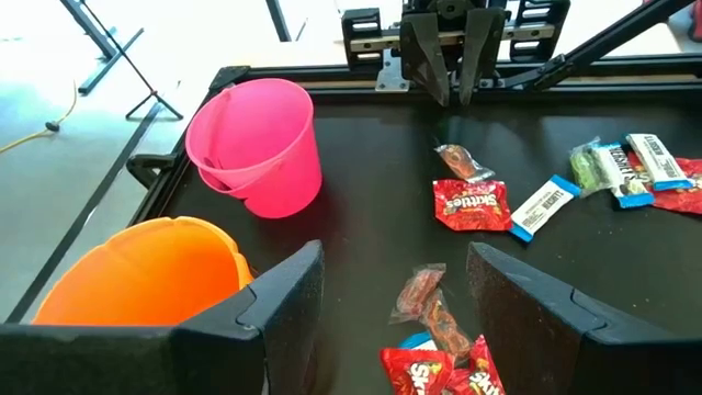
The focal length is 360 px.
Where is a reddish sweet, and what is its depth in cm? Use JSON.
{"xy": [418, 368], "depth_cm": 29.1}
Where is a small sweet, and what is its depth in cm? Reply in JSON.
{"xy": [559, 190], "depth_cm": 39.5}
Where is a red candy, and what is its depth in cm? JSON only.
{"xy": [472, 207], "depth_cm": 39.9}
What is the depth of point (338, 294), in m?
0.380
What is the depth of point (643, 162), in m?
0.397
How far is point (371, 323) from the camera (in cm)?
35.7
